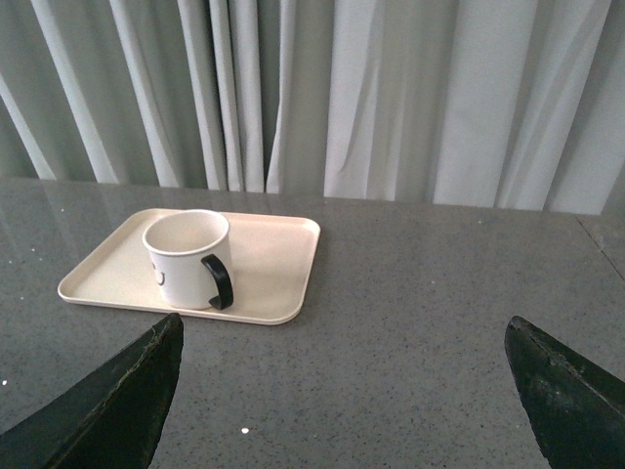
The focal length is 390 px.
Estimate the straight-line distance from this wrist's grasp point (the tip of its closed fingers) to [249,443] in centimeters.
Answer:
26.9

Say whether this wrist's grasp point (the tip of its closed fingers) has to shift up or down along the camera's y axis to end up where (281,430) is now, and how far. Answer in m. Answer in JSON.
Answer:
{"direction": "down", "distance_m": 0.140}

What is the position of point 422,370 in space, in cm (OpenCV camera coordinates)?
(10.7, 12.8, 37.8)

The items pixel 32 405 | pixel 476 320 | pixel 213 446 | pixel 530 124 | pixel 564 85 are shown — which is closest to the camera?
pixel 213 446

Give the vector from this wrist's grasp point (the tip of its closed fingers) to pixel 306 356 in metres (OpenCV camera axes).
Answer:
(-0.015, 0.097, 0.295)

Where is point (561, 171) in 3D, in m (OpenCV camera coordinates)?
(0.390, -0.106, 0.606)

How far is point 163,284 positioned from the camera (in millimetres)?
434

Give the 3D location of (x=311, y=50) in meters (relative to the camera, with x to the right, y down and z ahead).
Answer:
(-0.003, -0.282, 0.578)

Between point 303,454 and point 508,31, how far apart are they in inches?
21.10

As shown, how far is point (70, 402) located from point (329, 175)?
62.6cm

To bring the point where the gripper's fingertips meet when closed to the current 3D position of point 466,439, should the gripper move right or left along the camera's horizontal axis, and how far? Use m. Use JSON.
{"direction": "right", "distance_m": 0.119}

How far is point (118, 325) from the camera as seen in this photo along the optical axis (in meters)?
0.434

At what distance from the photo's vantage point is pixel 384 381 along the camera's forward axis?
368 millimetres

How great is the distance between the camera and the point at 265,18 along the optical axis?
1.848ft

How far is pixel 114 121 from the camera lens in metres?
0.718

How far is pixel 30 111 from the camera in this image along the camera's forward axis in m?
0.716

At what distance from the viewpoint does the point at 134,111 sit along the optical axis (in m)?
0.700

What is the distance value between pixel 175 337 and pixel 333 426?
0.278 meters

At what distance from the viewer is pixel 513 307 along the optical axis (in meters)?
0.453

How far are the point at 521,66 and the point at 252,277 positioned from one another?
44.8 cm

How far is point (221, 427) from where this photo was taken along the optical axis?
330 mm

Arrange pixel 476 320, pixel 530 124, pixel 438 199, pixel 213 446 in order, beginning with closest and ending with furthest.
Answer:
1. pixel 213 446
2. pixel 476 320
3. pixel 530 124
4. pixel 438 199

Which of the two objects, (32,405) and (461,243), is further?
(461,243)

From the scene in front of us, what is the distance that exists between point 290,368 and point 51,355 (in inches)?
9.84

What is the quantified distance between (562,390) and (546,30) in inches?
22.24

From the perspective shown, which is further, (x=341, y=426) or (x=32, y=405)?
(x=32, y=405)
